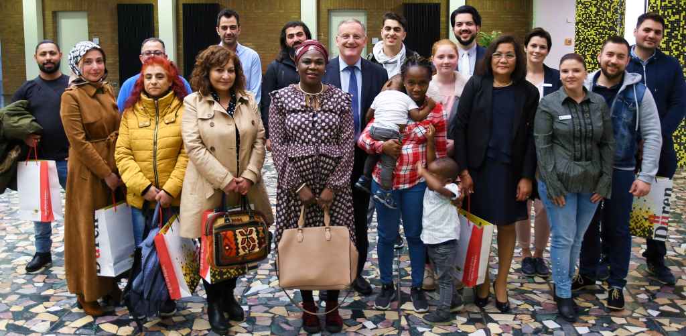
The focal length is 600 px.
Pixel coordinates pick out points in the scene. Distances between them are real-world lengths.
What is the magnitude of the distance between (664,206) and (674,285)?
628mm

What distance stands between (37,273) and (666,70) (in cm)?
522

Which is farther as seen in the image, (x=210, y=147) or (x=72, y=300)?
(x=72, y=300)

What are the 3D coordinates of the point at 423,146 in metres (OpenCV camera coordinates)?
(0.52, -0.14, 3.86)

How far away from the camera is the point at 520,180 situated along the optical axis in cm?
390

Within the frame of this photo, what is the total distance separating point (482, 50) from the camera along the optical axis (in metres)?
4.82

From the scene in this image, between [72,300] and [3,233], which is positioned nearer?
[72,300]

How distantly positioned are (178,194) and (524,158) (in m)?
2.22

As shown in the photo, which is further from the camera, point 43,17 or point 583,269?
point 43,17

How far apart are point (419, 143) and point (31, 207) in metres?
3.06

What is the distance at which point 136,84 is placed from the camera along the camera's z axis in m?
3.79

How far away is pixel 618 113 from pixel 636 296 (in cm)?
136

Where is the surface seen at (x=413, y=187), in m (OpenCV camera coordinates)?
(0.46, 0.13, 3.91)

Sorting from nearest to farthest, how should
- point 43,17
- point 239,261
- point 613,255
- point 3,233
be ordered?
point 239,261, point 613,255, point 3,233, point 43,17

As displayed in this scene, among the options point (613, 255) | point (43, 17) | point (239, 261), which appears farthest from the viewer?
point (43, 17)

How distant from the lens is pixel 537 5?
17.4 meters

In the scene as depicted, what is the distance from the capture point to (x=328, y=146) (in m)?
3.55

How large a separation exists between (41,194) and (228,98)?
6.48 ft

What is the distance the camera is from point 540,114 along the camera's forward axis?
3750 mm

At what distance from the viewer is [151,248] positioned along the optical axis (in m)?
3.71

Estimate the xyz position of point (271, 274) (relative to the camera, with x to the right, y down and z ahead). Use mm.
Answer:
(-581, 867, 4879)

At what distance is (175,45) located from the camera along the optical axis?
59.1ft

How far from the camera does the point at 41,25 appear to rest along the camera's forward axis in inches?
730
